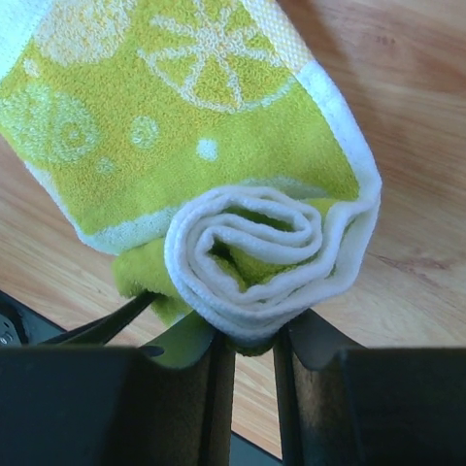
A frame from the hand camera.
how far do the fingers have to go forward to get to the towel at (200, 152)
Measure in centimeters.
roughly 1.8 cm

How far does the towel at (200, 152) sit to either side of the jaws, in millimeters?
left 18 mm

